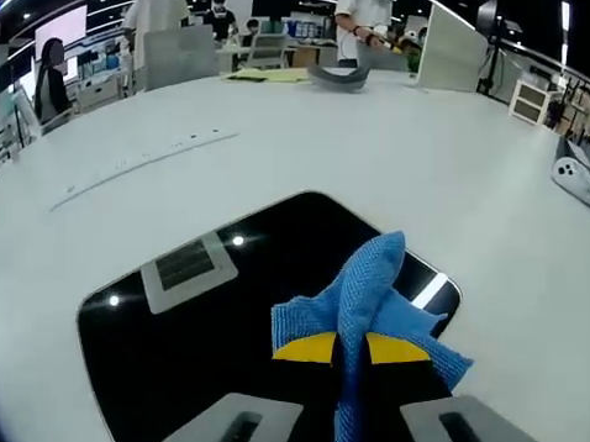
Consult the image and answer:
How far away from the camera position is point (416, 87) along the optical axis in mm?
833

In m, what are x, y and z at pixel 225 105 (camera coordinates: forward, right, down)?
(0.479, -0.149, -0.229)

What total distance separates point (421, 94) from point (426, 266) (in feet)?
2.530

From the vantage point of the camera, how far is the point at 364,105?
50.7 centimetres

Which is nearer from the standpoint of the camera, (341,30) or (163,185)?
(163,185)

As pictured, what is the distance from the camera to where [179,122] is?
40.5cm

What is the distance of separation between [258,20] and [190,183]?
489.3cm

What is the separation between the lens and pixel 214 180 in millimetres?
257

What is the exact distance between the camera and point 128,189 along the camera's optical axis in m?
0.248

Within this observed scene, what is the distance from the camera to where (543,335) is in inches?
4.33

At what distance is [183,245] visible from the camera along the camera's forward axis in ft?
0.592

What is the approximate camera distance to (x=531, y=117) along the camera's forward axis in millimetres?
750

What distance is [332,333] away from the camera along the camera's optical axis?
102mm

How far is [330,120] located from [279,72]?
55.2cm

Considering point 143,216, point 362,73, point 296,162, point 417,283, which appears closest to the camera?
point 417,283

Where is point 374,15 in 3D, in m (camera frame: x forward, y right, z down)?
(1.093, 0.387, -1.176)

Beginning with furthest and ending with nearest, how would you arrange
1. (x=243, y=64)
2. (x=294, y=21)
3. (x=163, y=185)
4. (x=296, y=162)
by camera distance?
(x=294, y=21)
(x=243, y=64)
(x=296, y=162)
(x=163, y=185)

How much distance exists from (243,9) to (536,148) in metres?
5.070

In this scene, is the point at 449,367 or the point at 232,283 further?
the point at 232,283

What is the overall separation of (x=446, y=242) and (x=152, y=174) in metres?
0.313

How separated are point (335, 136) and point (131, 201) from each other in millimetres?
275

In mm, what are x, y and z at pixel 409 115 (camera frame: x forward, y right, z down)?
(478, 232, -225)

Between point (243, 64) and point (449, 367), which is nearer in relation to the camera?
point (449, 367)
